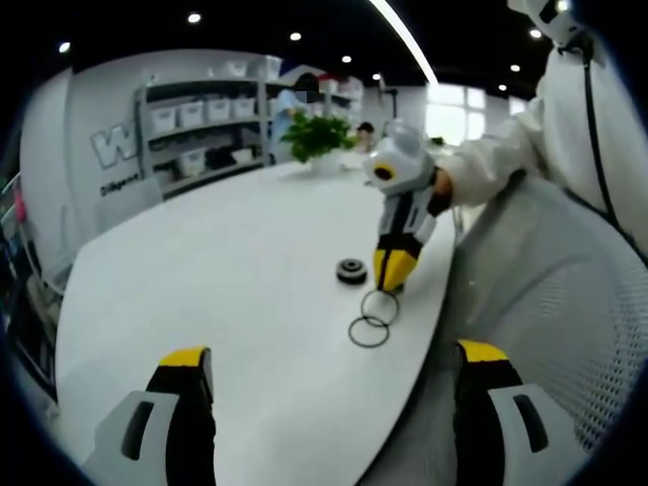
Which one is closer up, pixel (285, 429) or pixel (405, 296)?
pixel (285, 429)
is the camera less than 0.09 metres away from pixel (347, 406)
no
I want to know how far pixel (455, 275) is from the camera. Report lengths in metres. Round it. Digits only.
0.33
Could you estimate how far pixel (414, 309) is from the camera (metres)? Round it. Digits only.
0.24
Hey, which is nearer the camera, pixel (365, 269) or pixel (436, 252)?
pixel (365, 269)
